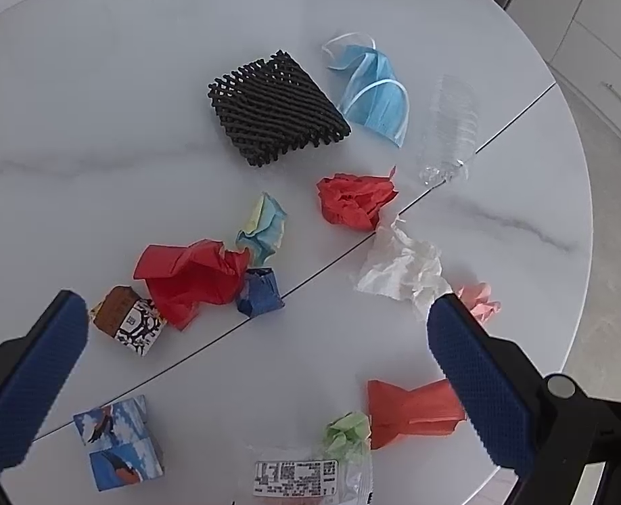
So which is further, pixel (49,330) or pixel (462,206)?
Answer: Pixel (462,206) is the farther one.
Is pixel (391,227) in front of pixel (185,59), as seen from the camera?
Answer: Yes
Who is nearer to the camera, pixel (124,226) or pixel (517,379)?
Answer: Looks like pixel (517,379).
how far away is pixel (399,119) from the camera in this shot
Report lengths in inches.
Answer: 16.8 inches.
